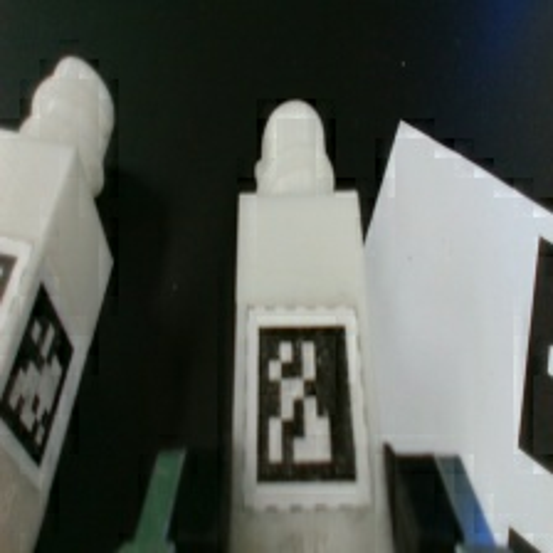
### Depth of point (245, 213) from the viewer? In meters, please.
about 0.093m

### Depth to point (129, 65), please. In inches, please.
about 6.1in

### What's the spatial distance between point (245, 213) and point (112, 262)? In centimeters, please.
about 5.3cm

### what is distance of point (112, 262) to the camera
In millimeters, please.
about 122mm

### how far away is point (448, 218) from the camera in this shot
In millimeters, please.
about 136mm

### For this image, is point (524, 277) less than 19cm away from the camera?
yes

